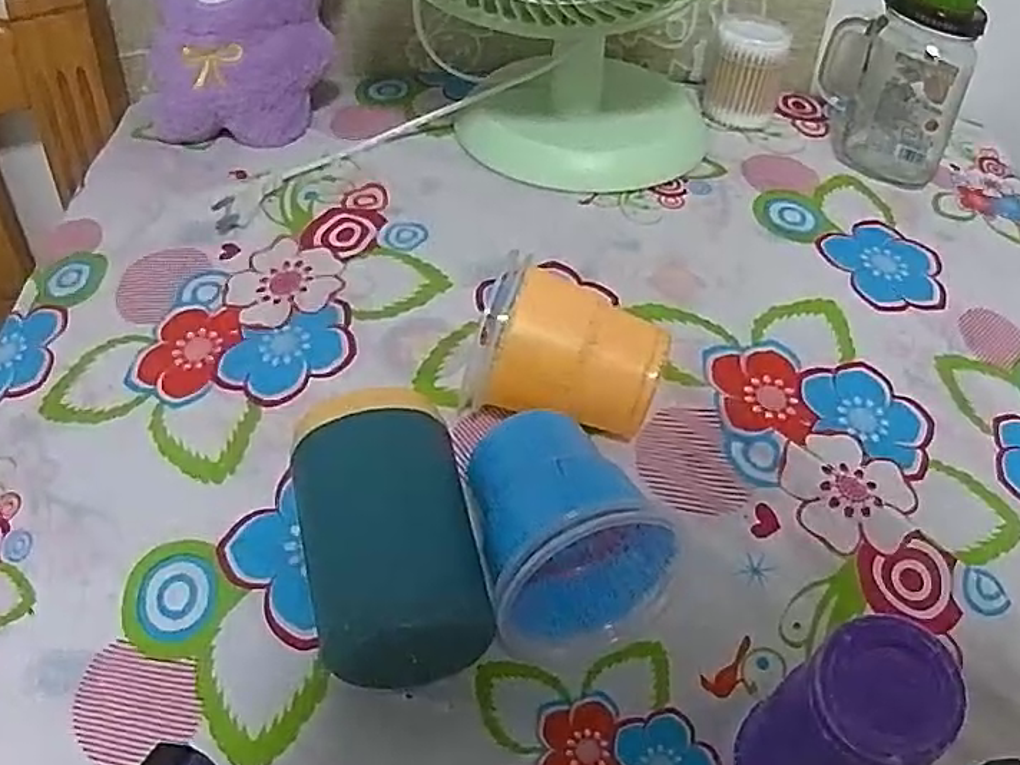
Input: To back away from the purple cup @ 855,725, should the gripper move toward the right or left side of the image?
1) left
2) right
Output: 1
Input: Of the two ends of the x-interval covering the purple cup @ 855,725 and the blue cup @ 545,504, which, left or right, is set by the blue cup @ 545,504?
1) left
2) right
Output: 1
